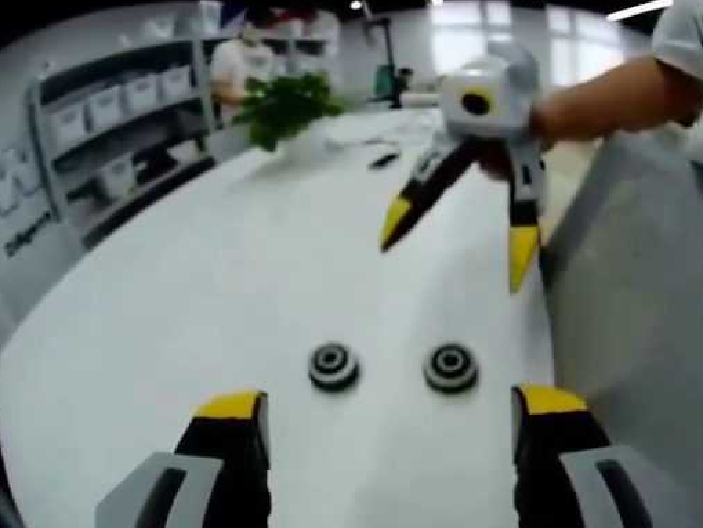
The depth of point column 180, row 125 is 222 cm.
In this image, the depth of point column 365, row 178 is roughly 64 cm.
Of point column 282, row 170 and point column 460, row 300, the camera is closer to point column 460, row 300.
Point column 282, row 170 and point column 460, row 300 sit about 72 cm from each other.
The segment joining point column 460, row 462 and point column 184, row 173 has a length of 280 cm.
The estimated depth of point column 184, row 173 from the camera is 226 cm.
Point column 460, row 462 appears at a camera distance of 16 cm.
